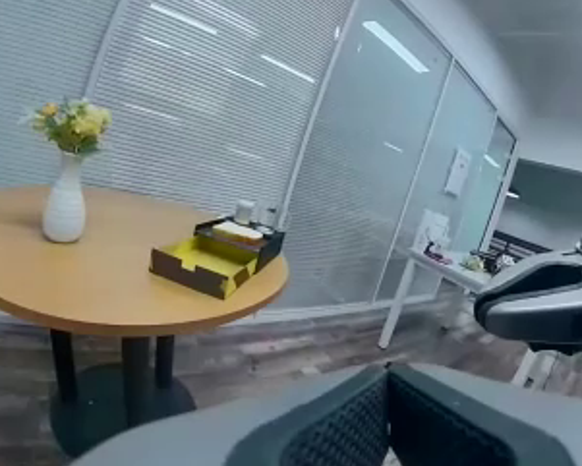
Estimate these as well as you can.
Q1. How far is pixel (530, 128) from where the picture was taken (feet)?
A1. Approximately 9.8 feet.

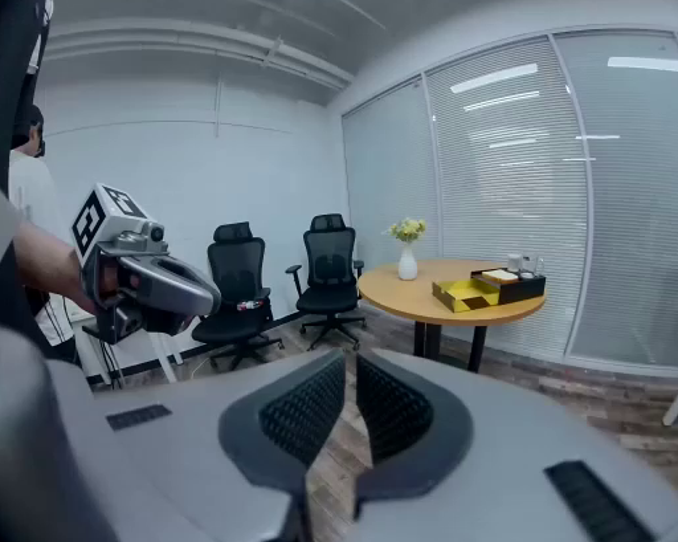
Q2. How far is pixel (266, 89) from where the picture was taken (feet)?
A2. Approximately 5.4 feet.

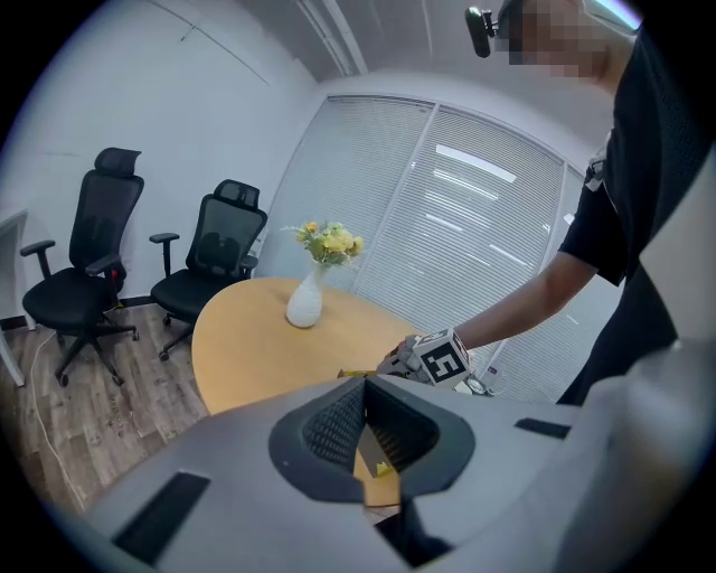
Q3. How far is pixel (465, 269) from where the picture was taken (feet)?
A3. Approximately 3.2 feet.

